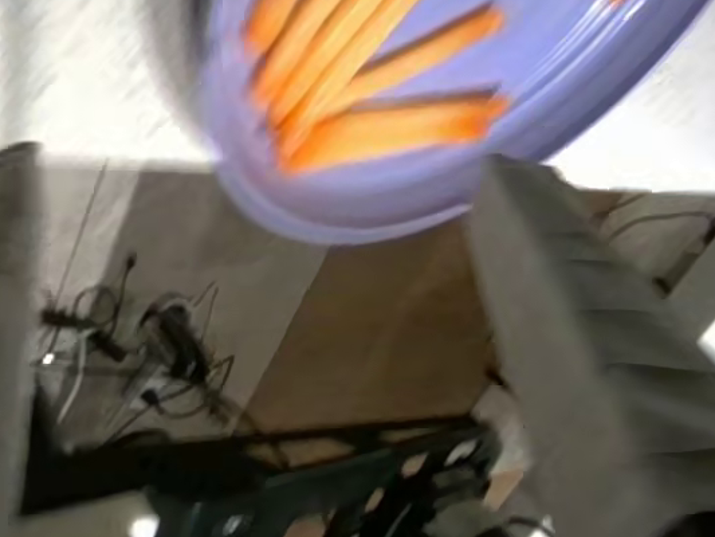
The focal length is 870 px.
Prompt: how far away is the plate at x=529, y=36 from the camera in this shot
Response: 32.2 cm.

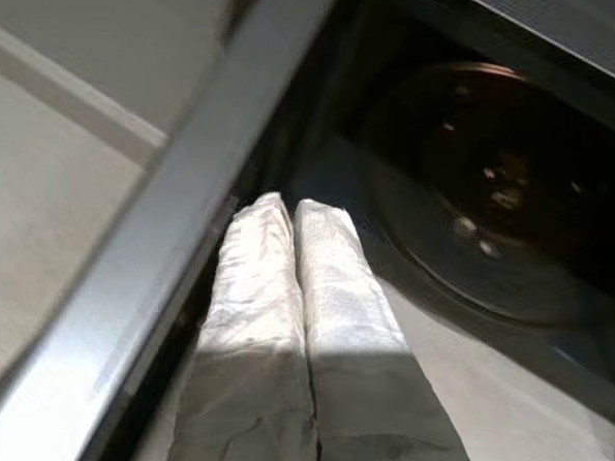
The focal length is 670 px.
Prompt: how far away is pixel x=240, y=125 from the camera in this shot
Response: 29.1 cm.

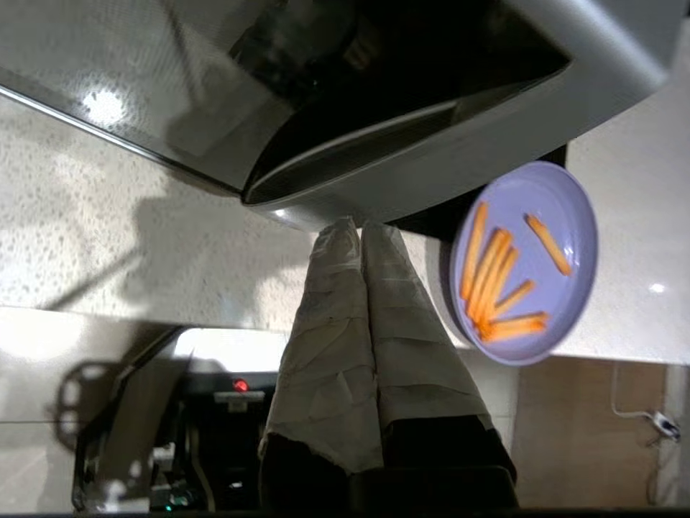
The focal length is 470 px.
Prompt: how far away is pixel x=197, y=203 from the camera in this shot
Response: 34.0 cm.

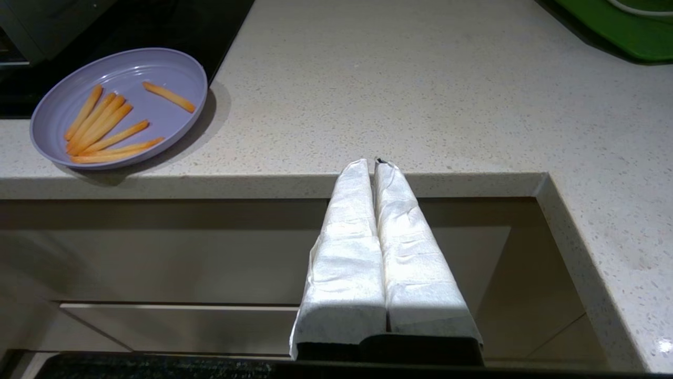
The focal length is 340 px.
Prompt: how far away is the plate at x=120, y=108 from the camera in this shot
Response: 39.4 cm.

